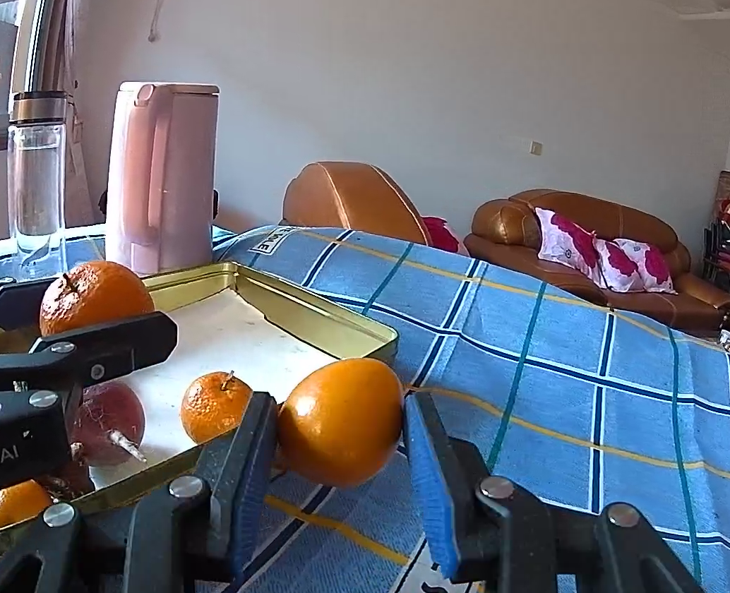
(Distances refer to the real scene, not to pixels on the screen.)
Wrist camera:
Prompt: Distance, the spot at pixel (x=277, y=431) to the spot at pixel (x=495, y=18)? No need to be exact. Tell me briefly.
Response: 3.0 m

Prompt: Where along the depth axis is the spot at pixel (x=491, y=343), counting from the camera? No need to be exact. Tell me briefly.
Response: Roughly 0.4 m from the viewpoint.

Prompt: Is it the spot at pixel (x=277, y=431) or the spot at pixel (x=468, y=164) that's closer to the camera? Tell me briefly.
Response: It's the spot at pixel (x=277, y=431).

Prompt: Distance between the spot at pixel (x=491, y=343) and the spot at pixel (x=408, y=133) please
No need to be exact. Tell me briefly.
Response: Best guess: 2.4 m.

